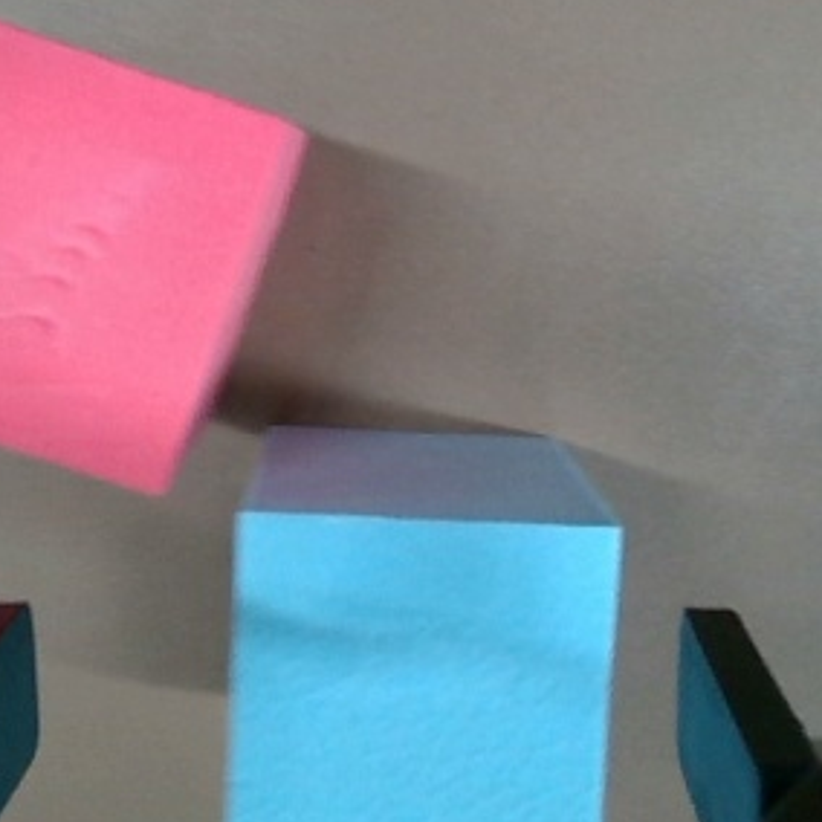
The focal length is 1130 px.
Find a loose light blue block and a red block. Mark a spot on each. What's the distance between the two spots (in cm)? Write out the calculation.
Loose light blue block: pixel (418, 696), depth ~ 17.7 cm
Red block: pixel (44, 238), depth ~ 17.0 cm
Gap in the image plane ~ 9.2 cm
Depth gap = 17.7 - 17.0 = 0.7 cm
Total distance = sqrt(gap in the image plane**2 + depth gap**2) = sqrt(9.2**2 + 0.7**2) = 9.2 cm
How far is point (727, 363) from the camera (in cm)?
23.8
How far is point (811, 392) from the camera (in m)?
0.24
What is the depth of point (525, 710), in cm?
17.8
